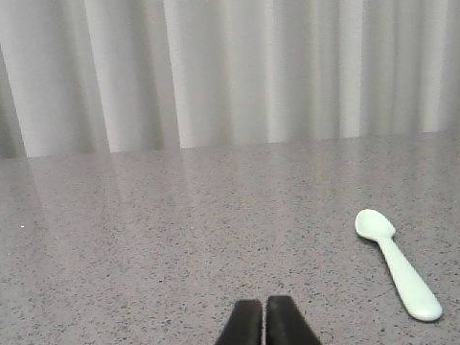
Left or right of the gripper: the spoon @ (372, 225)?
right

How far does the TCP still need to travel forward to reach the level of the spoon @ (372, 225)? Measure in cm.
approximately 28.7 cm

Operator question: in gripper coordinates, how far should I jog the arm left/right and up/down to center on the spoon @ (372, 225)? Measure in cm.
right: 10.5 cm, down: 9.6 cm

